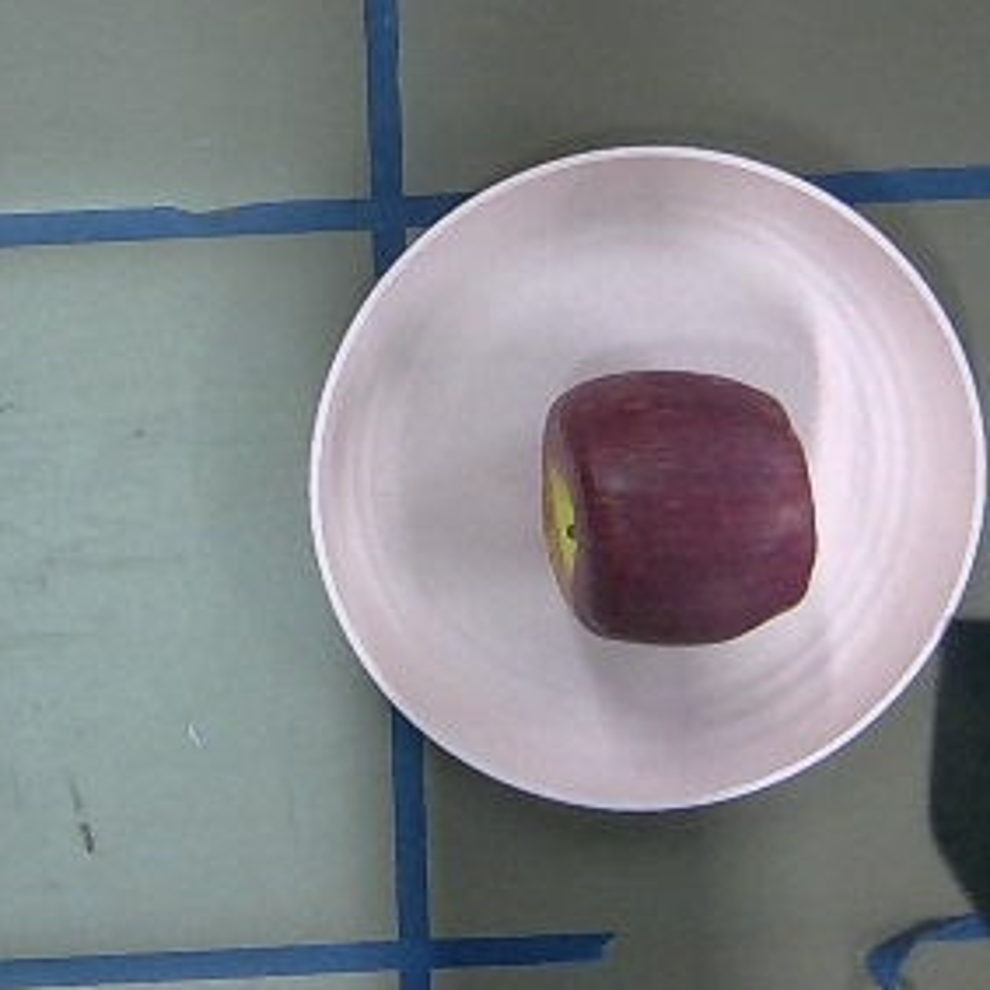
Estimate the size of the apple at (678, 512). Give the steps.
Physical size ~ 7.1 cm
Endpoints: (678, 372), (678, 641)
Size in pixels = 641 - 372 = 269 px
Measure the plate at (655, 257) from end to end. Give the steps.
Physical size ~ 19.6 cm
Endpoints: (313, 479), (984, 479)
Size in pixels = 984 - 313 = 671 px
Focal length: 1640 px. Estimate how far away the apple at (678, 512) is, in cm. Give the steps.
Depth = focal length * physical size / size in pixels = 1640 * 7.1 / 269 = 43.3 cm
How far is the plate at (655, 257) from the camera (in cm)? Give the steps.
Depth = focal length * physical size / size in pixels = 1640 * 19.6 / 671 = 47.9 cm
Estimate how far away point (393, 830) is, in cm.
51.4
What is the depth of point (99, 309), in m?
0.495
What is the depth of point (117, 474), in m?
0.501
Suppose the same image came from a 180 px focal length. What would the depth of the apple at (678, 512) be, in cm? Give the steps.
Depth = focal length * physical size / size in pixels = 180 * 7.1 / 269 = 4.8 cm
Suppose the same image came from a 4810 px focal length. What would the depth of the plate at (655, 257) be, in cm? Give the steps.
Depth = focal length * physical size / size in pixels = 4810 * 19.6 / 671 = 140.5 cm
